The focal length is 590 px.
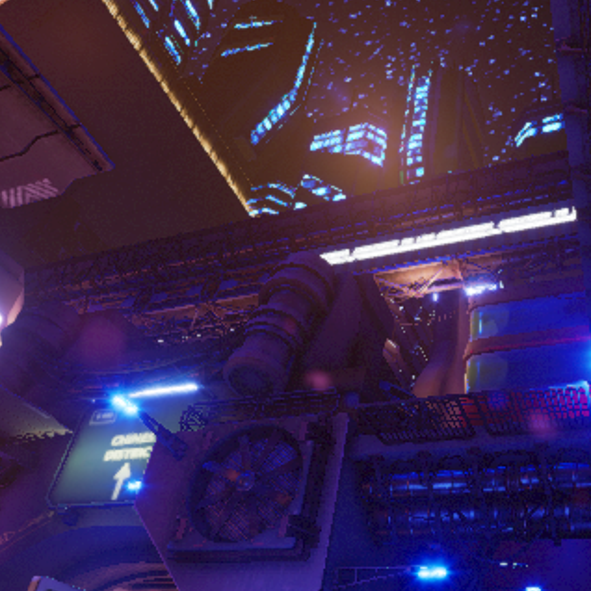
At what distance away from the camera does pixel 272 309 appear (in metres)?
27.0

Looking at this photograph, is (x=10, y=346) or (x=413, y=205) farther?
(x=413, y=205)

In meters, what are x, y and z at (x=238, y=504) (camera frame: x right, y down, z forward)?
(-1.64, 6.17, 17.34)

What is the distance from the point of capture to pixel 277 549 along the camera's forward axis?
50.5 feet

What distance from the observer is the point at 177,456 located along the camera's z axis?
20220 mm

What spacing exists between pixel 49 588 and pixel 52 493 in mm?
15114

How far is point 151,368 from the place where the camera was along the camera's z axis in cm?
2991

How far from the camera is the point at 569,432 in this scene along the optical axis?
14904 mm

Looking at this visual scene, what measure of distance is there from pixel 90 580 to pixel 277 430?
60.4 feet

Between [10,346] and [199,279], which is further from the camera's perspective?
[199,279]

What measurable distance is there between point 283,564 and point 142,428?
14.7 metres

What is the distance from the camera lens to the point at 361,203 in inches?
2176

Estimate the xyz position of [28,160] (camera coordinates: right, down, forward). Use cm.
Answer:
(-452, -221, 1224)

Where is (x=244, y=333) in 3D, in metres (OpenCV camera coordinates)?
(-2.04, 1.78, 26.62)

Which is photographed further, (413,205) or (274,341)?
(413,205)

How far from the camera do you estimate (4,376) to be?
1337 inches

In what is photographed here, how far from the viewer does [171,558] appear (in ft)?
55.9

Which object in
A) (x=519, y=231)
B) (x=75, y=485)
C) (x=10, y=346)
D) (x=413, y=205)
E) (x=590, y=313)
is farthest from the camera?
(x=413, y=205)

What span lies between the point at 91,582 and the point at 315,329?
17.1 m

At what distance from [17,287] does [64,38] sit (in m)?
34.6

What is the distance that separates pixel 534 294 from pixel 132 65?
2666 inches

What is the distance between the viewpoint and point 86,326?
39506mm

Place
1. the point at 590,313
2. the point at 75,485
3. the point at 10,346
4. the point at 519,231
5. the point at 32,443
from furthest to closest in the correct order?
the point at 519,231, the point at 10,346, the point at 32,443, the point at 75,485, the point at 590,313
